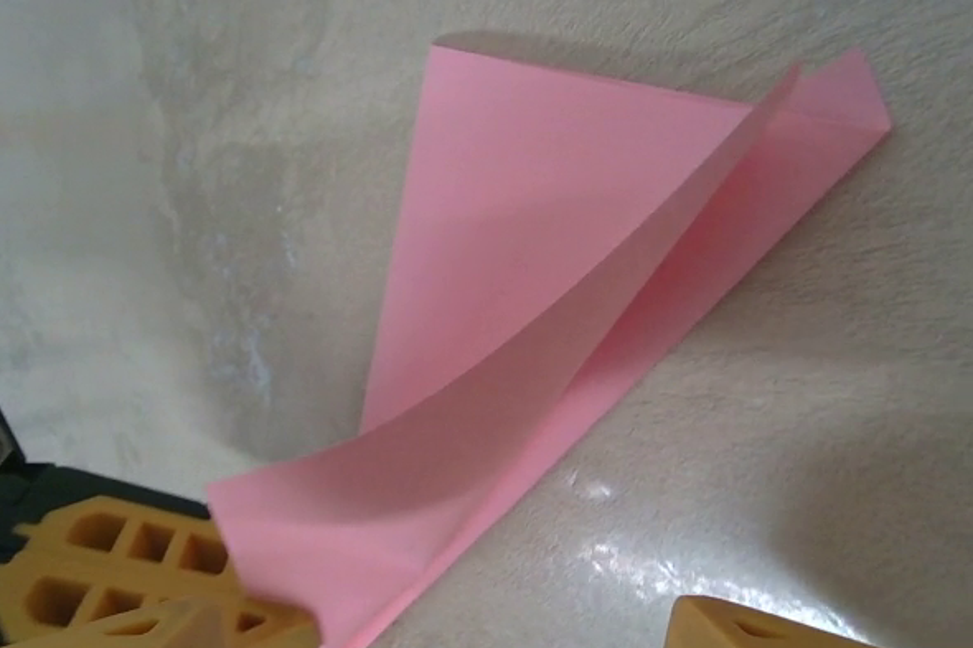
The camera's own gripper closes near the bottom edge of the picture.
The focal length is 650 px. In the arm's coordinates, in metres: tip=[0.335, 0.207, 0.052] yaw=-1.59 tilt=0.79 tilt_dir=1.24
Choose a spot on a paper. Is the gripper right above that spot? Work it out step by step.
Paper: at (582, 213)
Where the gripper would land: (601, 531)
Offset right in the image ~ -0.006 m
Offset up in the image ~ 0.058 m
Image right, in the arm's axes = (cos(yaw), sin(yaw)) = (cos(-1.59), sin(-1.59)) = (-0.019, -1.000)
Image up, in the arm's axes = (-sin(yaw), cos(yaw)) = (1.000, -0.019)
Move = offset right * image right + offset up * image up = -0.006 * (-0.019, -1.000) + 0.058 * (1.000, -0.019) = (0.058, 0.005) m
Target = tip + move = (0.335, 0.207) + (0.058, 0.005) = (0.393, 0.212) m
Length of the move = sqrt(0.058**2 + 0.005**2) = 0.058 m
Lined up (within 0.02 m)? 0.058 >= 0.02, so no
